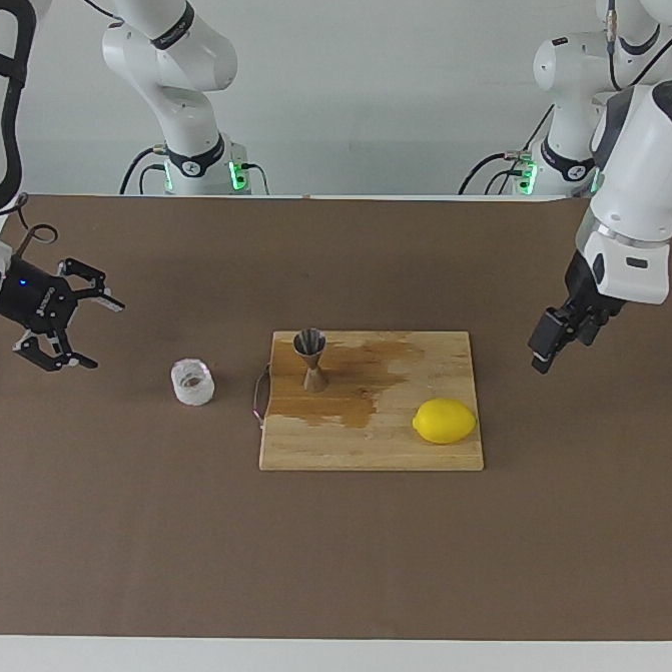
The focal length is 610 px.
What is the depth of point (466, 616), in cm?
79.3
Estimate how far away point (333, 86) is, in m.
1.758
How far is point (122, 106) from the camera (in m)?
1.795
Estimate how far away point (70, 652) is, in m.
0.768
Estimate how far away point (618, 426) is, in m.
0.953
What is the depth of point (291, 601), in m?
0.804
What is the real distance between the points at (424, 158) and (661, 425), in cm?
124.0
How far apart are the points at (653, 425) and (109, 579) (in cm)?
81.7
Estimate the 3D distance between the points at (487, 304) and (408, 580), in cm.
48.8
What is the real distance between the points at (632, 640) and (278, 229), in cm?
87.5
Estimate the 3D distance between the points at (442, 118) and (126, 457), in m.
1.358
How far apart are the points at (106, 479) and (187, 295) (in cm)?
34.5
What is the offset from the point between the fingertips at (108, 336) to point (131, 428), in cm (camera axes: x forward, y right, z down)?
6.3, 0.9, 14.4
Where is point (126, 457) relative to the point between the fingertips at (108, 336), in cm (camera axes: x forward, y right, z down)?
3.8, 1.1, 18.3
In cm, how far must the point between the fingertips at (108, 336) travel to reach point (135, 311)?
19.7
